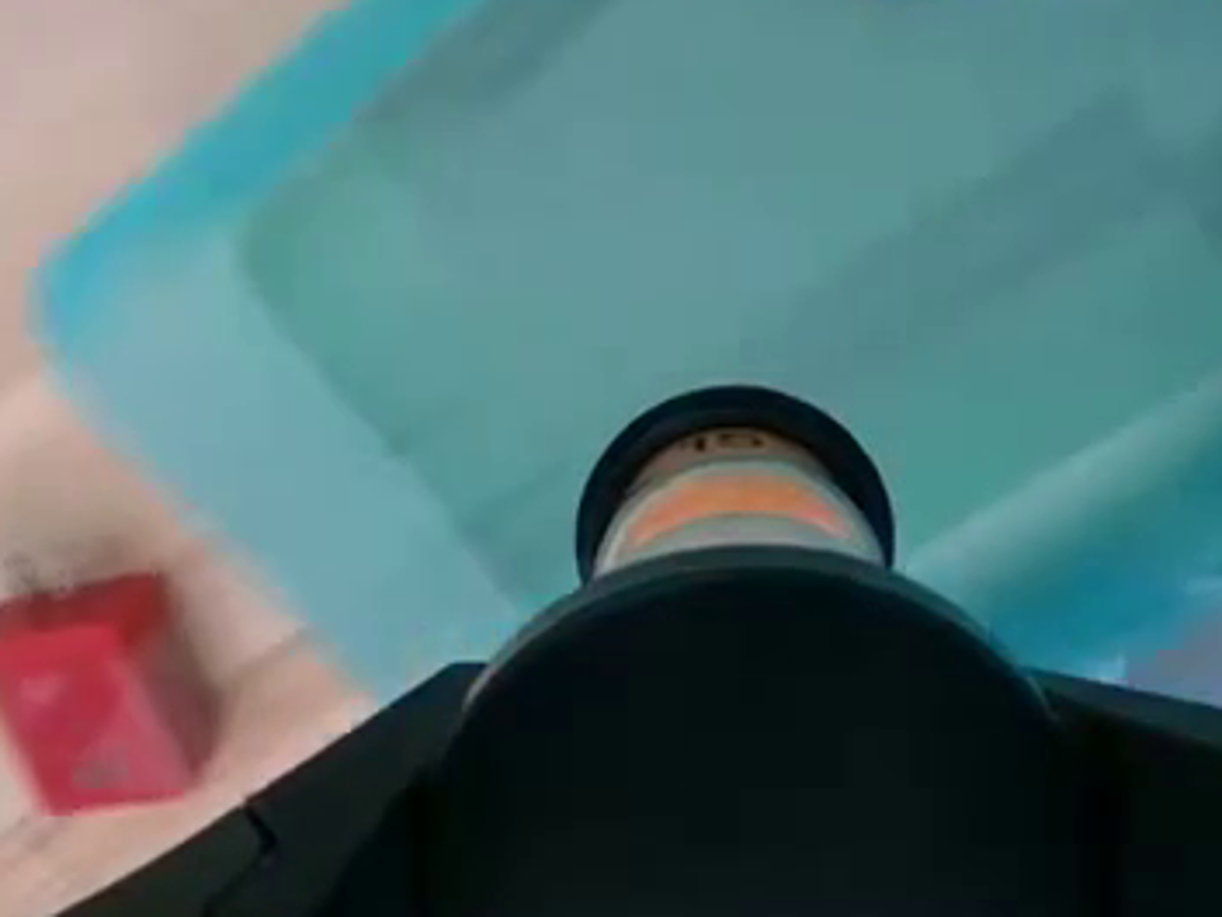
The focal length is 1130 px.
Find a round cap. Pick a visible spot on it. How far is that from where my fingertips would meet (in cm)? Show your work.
Where the fingertips would meet: pixel (733, 712), depth ≈ 10.9 cm
Round cap: pixel (755, 842), depth ≈ 7.2 cm
Ahead = object depth - fingertip depth = 7.2 - 10.9 = -3.7 cm
Right of the fingertips ≈ -0.2 cm
Down from the fingertips ≈ 0.2 cm
Distance = √(ahead² + right² + down²) = √((-3.7)² + (-0.2)² + 0.2²) = 3.7 cm
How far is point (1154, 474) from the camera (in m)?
0.28
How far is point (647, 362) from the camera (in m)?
0.27
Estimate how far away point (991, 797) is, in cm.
7.2
